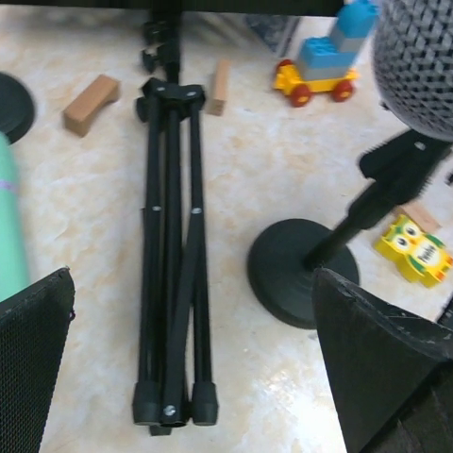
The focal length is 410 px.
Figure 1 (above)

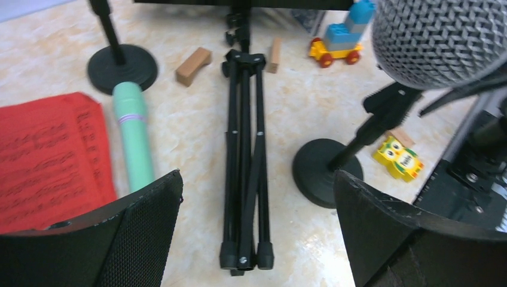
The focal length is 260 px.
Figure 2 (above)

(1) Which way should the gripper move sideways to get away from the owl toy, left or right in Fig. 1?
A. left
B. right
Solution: A
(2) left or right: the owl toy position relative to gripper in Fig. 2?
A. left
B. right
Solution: B
